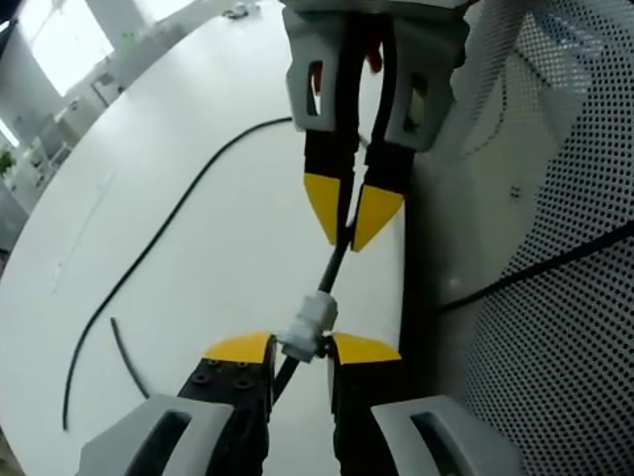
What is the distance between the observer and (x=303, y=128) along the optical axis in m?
0.131

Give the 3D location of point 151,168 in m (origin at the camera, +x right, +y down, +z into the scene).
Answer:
(-0.302, -0.121, 0.434)

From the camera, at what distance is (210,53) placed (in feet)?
2.517

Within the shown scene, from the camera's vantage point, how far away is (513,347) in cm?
12.8

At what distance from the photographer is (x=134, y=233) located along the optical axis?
35.1 cm

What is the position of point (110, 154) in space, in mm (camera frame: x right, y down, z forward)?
(-534, -205, 555)

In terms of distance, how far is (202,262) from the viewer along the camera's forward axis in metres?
0.291

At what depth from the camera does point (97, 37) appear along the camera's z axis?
5.395 ft

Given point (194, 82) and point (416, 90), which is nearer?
point (416, 90)

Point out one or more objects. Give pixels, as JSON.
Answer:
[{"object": "cable gland", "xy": [308, 320]}]

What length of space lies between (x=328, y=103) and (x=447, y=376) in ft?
0.651

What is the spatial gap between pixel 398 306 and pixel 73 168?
38.61 inches

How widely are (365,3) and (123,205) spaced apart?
48.2cm

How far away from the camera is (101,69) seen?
75.92 inches

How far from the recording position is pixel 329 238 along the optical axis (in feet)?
0.523

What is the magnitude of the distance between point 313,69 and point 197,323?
24.6 centimetres

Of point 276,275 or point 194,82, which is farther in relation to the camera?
point 194,82

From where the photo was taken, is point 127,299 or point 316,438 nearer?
point 316,438
